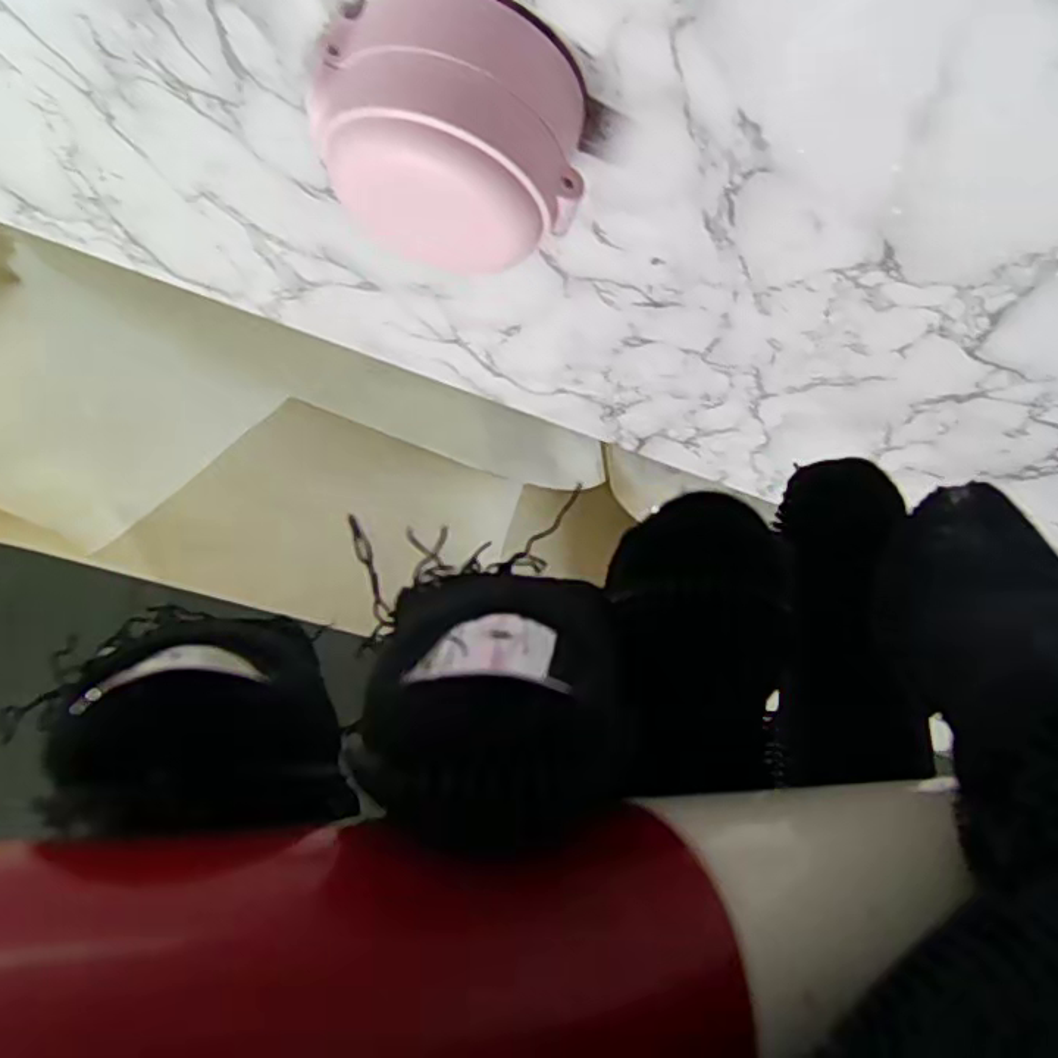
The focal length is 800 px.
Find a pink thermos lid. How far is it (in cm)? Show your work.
Position in the image: (444, 90)
Endpoints: (313, 136), (579, 136)
Size in the image = 579 − 313 = 266 px
Actual size ≈ 6.8 cm
Distance = focal length × actual size ÷ size in the image = 800 × 6.8 ÷ 266 = 20.5 cm
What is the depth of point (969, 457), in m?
0.414
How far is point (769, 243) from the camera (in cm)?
27.2
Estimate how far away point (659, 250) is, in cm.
29.2
